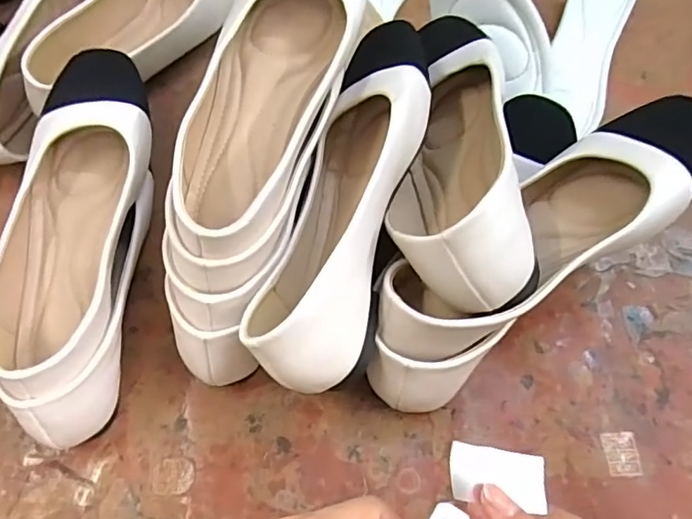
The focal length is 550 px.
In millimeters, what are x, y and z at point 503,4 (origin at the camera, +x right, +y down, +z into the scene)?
(118, -192, 424)

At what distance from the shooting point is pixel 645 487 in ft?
1.145

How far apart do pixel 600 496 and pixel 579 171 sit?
20.7 cm

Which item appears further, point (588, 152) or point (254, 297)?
point (588, 152)

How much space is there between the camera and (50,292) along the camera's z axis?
14.21 inches

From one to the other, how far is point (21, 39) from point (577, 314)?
46.1 centimetres

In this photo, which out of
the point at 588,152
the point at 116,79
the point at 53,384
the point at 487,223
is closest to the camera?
the point at 487,223

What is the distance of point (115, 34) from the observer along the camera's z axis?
1.506 feet

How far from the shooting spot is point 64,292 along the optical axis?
0.363m

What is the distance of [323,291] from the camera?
0.284 metres

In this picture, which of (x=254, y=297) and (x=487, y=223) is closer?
(x=487, y=223)

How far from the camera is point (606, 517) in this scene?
13.41 inches

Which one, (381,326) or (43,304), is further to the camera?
(43,304)

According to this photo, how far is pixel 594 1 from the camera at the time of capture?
0.483 meters

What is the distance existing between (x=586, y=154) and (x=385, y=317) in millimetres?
163

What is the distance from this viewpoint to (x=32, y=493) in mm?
350

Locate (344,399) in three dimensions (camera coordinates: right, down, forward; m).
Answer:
(-0.002, 0.094, 0.372)

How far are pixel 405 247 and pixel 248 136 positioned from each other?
123 mm

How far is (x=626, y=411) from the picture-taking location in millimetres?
366

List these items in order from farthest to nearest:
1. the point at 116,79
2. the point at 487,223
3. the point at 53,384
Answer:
the point at 116,79 > the point at 53,384 > the point at 487,223

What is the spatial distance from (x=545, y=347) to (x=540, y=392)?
31mm

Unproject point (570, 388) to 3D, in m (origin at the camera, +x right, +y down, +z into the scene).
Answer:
(0.149, 0.086, 0.372)

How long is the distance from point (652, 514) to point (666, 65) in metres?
0.362
